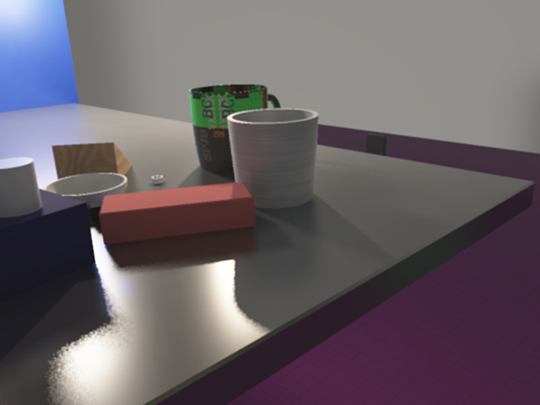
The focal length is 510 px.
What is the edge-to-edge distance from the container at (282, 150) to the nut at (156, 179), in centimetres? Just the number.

10.6

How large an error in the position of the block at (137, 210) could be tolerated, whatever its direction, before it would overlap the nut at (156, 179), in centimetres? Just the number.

12.0

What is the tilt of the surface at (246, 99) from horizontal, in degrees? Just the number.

90

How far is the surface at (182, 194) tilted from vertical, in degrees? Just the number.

90

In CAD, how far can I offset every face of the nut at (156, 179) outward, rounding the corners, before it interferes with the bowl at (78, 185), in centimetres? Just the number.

4.4

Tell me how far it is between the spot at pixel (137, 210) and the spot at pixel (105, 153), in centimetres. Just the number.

20.1

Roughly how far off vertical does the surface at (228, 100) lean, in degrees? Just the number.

0

